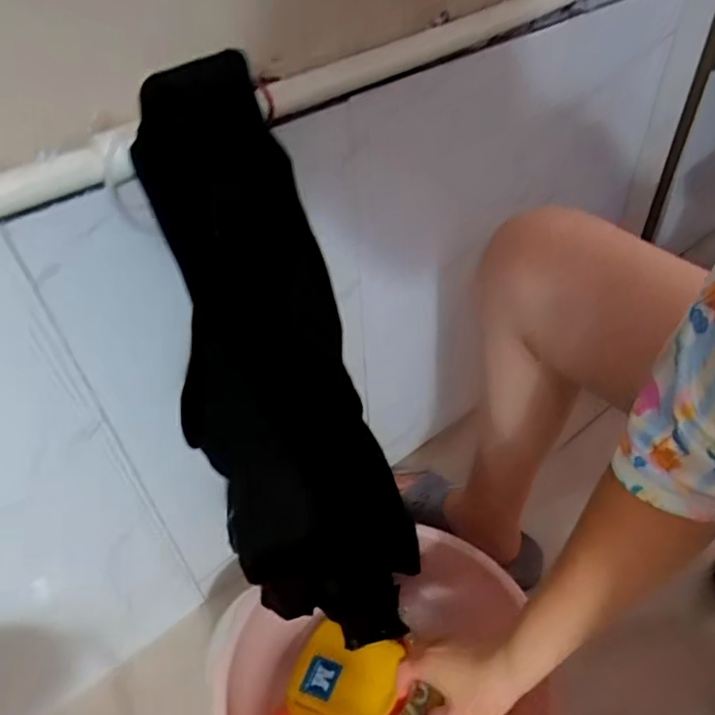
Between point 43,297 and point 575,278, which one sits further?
point 575,278

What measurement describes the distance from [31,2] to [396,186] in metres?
0.450

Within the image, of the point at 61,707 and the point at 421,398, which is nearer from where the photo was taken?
the point at 61,707

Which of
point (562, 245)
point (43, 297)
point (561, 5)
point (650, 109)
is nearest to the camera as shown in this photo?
point (43, 297)

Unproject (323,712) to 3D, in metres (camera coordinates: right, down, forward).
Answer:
(-0.040, 0.411, 0.677)

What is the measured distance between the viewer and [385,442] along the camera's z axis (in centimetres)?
96.4

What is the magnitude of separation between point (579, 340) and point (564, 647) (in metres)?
0.285

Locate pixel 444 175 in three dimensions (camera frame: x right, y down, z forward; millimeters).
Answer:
(108, -227, 727)

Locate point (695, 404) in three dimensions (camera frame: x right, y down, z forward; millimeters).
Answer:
(220, 31, 380)

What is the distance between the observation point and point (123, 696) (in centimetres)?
77.0

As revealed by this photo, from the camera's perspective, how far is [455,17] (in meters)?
0.574

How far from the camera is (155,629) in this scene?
0.794 meters

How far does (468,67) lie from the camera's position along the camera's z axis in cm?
62.2

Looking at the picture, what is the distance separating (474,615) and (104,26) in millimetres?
769

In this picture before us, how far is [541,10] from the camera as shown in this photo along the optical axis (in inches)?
25.46

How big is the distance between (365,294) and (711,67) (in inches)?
25.49

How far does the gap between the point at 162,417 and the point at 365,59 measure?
0.403m

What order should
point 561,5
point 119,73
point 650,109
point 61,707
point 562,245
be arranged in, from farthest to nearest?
point 650,109, point 61,707, point 561,5, point 562,245, point 119,73

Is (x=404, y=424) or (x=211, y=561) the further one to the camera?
(x=404, y=424)

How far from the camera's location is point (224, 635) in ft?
2.202

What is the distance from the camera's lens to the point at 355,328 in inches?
28.58

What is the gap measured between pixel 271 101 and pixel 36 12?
23.4cm

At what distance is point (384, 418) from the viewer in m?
0.915
